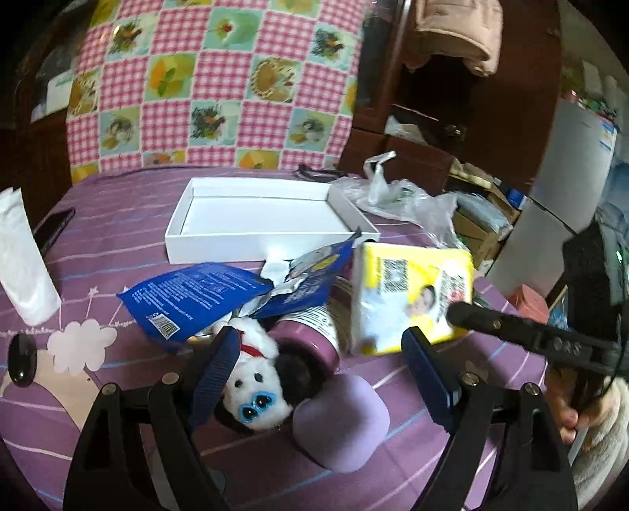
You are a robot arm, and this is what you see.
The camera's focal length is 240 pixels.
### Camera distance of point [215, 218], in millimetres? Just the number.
334

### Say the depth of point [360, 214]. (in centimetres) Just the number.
35.2

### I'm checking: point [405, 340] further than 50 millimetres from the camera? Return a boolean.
true

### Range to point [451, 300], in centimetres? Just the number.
15.8

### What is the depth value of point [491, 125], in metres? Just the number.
0.600

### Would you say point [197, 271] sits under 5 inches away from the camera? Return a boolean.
false

